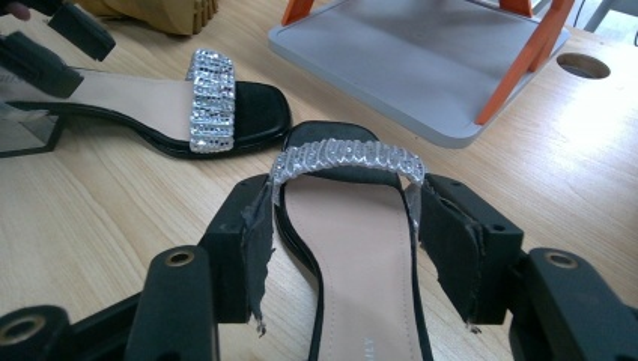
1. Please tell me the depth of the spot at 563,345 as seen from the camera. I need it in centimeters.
5.0 centimeters.
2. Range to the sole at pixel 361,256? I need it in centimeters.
18.0 centimeters.
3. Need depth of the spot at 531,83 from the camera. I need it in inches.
12.5 inches.
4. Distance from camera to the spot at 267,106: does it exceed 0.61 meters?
Nope.
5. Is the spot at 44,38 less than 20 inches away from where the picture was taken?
Yep.
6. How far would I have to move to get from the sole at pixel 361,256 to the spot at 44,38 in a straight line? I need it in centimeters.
42.7 centimeters.
